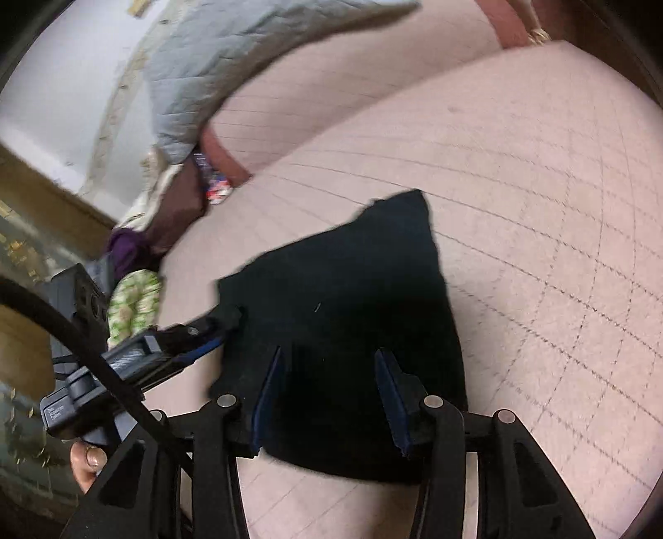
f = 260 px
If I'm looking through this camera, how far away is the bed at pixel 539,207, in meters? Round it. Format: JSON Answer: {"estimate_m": 0.14}
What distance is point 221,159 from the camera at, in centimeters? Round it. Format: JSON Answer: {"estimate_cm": 52}
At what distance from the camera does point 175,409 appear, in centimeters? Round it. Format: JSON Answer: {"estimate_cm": 33}
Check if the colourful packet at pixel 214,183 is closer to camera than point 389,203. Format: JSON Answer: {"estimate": false}
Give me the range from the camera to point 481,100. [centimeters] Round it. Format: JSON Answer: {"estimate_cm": 21}
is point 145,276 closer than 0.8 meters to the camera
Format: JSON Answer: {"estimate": true}
